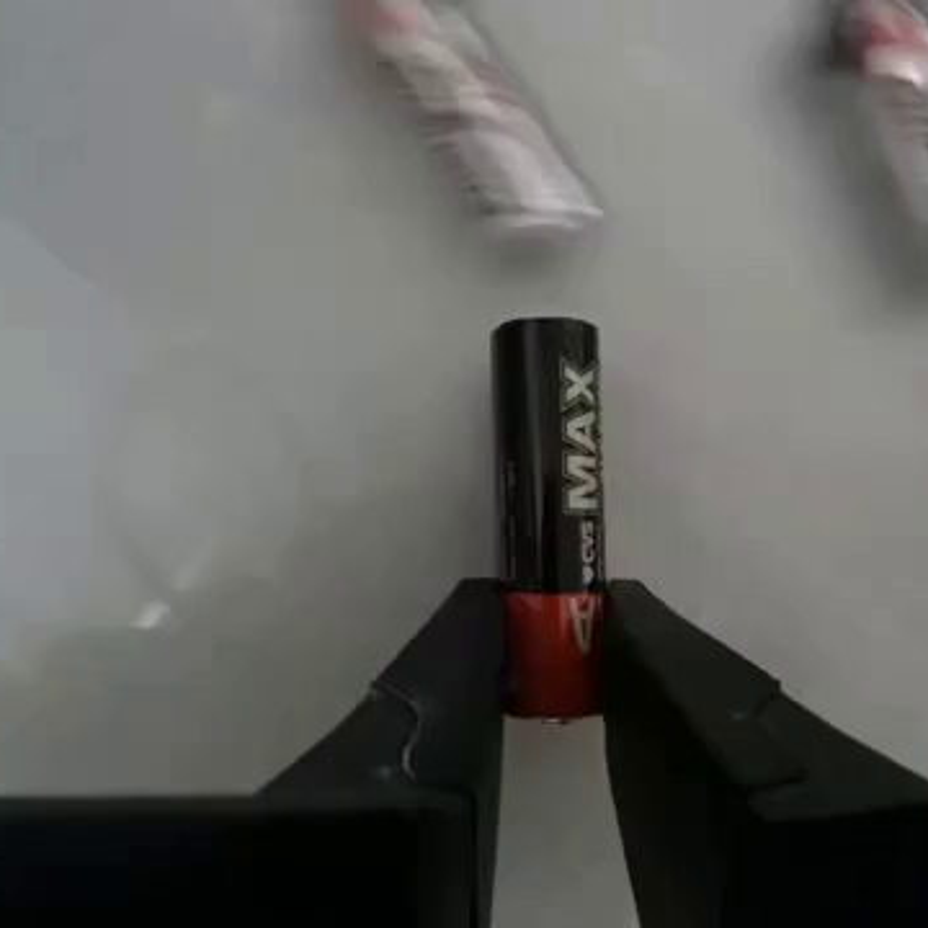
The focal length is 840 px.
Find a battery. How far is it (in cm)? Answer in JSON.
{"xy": [547, 369], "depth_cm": 10.0}
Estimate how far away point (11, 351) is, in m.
0.119
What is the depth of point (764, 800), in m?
0.056
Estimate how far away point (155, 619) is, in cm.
11.4
